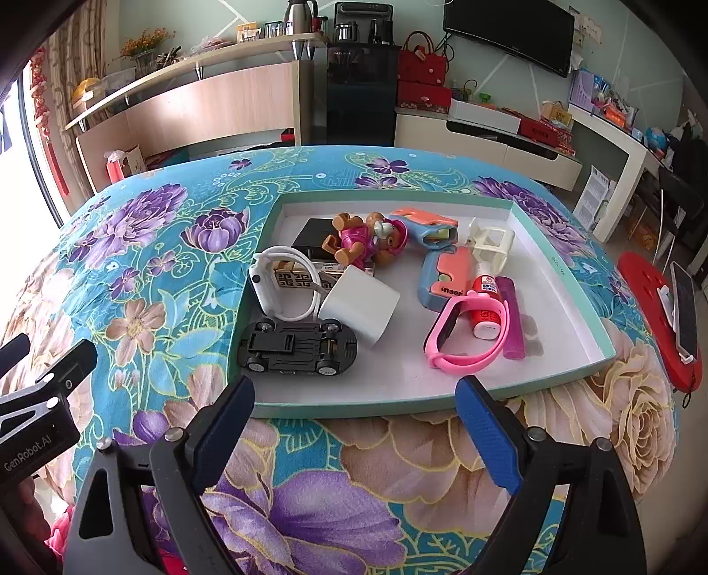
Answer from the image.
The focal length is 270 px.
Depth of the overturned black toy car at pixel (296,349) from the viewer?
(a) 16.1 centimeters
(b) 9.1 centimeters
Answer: a
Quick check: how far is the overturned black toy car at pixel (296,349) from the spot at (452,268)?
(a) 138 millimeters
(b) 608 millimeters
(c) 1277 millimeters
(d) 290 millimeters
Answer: a
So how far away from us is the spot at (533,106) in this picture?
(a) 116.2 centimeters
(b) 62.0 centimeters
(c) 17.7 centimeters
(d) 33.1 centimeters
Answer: a
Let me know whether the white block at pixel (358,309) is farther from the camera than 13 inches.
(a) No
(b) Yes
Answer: a
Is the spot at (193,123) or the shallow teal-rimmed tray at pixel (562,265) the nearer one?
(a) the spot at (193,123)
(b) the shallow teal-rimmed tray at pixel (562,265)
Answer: b
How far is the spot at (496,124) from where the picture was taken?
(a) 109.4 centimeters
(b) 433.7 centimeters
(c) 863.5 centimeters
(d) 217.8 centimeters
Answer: a
